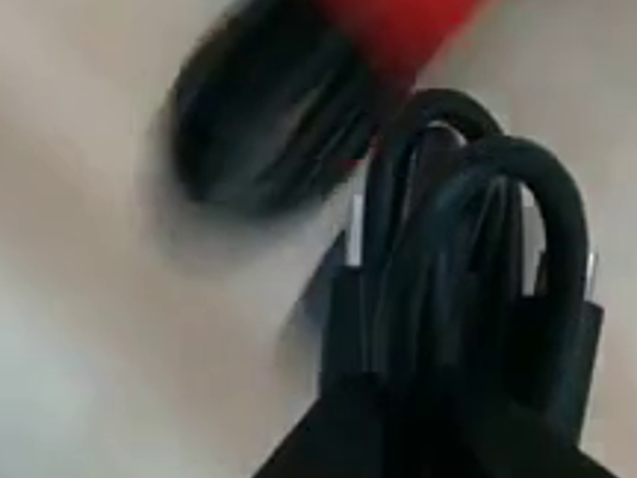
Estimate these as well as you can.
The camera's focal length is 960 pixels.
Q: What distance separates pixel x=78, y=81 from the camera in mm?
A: Approx. 176 mm
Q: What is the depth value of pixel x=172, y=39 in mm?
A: Approx. 169 mm
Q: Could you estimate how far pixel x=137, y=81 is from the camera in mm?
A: Approx. 173 mm
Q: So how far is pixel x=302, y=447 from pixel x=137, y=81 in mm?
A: Approx. 106 mm
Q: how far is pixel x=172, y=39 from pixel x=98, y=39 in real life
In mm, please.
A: Approx. 14 mm
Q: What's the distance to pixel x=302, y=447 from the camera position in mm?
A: Approx. 84 mm
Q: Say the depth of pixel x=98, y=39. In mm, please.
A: Approx. 172 mm
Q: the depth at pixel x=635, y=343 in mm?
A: Approx. 168 mm
